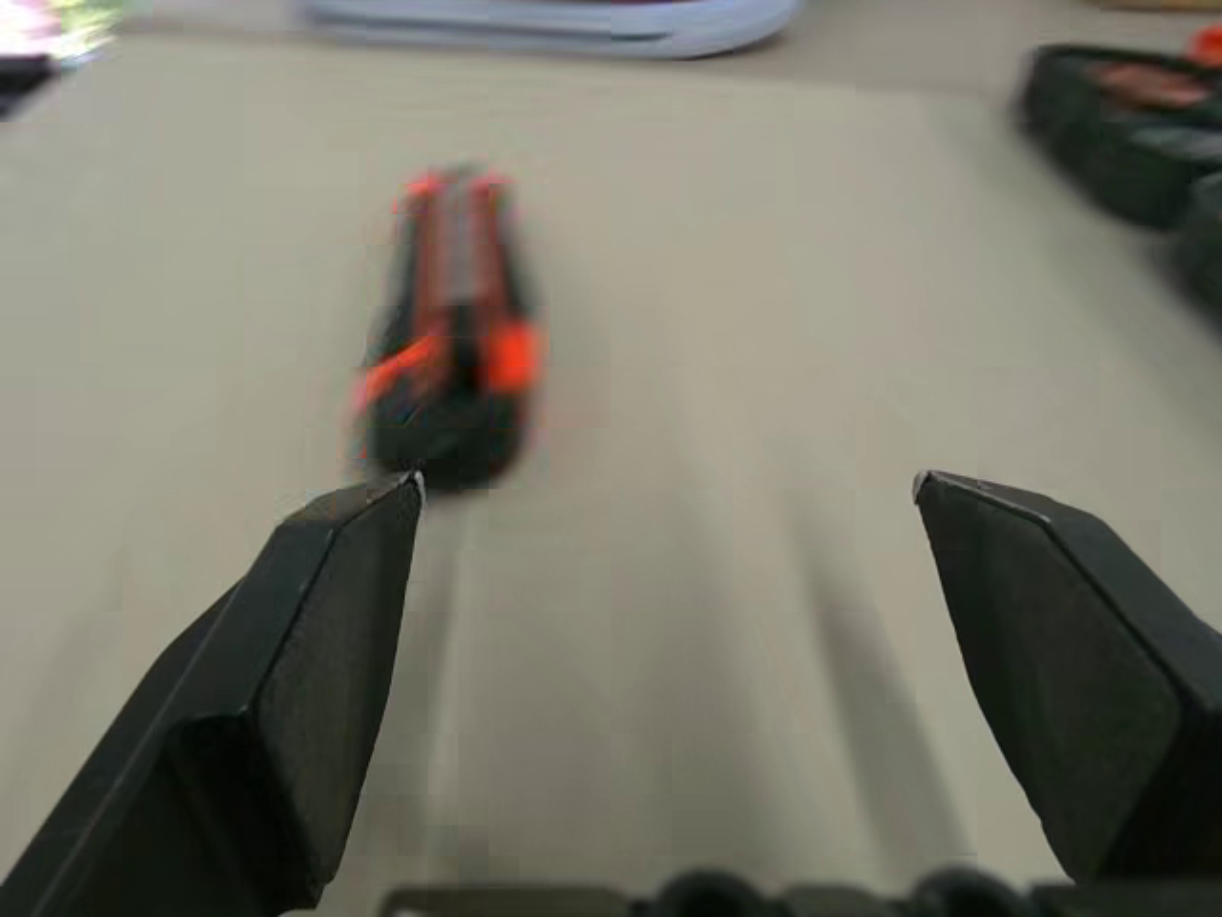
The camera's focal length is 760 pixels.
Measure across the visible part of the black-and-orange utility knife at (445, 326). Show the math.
Physical size ~ 3.9 cm
Endpoints: (385, 313), (547, 350)
Size in the image = sqrt((547 - 385)**2 + (350 - 313)**2) = 166 px
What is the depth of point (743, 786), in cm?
11.4
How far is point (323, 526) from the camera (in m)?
0.075
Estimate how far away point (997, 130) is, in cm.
32.3
